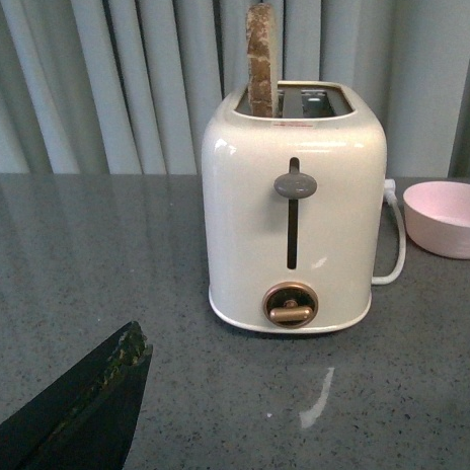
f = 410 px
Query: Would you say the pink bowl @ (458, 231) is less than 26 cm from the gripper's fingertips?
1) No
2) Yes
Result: 1
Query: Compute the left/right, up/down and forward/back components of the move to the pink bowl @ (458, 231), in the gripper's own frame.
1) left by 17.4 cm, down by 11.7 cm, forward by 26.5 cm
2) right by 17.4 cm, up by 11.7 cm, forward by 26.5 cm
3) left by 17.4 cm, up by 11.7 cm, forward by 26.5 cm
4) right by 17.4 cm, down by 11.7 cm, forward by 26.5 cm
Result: 4
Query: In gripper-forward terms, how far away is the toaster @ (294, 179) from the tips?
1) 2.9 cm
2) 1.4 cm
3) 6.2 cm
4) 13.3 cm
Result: 4
